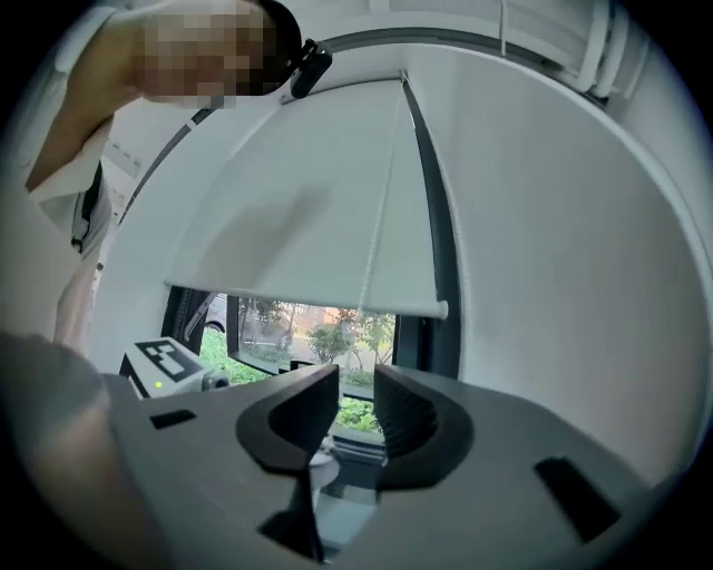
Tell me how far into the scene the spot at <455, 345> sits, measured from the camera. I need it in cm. roughly 19.3 cm
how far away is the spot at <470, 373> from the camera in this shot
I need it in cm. roughly 15.3 cm
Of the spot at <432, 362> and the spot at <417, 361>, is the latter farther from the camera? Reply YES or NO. YES
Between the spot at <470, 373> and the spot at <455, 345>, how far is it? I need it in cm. roughly 4.5 cm
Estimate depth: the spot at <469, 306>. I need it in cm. roughly 17.9 cm
